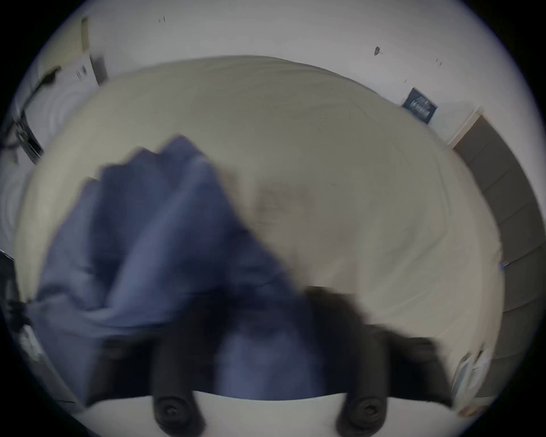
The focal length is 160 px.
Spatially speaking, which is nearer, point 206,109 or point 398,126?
point 206,109

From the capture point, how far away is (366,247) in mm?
117

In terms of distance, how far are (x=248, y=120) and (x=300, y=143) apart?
0.066 m

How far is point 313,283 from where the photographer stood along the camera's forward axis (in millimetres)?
104

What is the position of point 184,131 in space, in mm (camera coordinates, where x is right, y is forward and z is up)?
(-99, 147, 99)

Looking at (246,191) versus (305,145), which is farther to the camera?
(305,145)

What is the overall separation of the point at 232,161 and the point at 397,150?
0.767ft

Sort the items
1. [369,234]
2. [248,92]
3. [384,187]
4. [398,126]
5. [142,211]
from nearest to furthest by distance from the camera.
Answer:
[142,211]
[369,234]
[384,187]
[248,92]
[398,126]

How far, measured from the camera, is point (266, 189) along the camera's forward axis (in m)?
0.127

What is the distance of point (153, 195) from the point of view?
0.105 metres

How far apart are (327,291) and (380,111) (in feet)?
1.180

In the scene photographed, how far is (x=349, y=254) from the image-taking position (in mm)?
114

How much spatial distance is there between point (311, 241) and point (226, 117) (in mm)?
166

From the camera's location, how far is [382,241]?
0.394 feet

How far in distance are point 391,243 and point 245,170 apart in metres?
0.146

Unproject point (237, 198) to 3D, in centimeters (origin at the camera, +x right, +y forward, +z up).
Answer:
(-2.8, 12.2, 1.6)

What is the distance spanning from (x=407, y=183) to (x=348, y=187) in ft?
0.338

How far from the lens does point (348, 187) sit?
13.8 centimetres

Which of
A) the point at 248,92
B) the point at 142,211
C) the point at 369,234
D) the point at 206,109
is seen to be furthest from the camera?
the point at 248,92

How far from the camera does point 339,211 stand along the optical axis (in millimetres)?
127

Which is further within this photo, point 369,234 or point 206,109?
point 206,109

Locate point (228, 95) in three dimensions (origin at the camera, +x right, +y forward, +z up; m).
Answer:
(-0.064, 0.185, 0.179)

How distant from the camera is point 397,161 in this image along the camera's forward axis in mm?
169
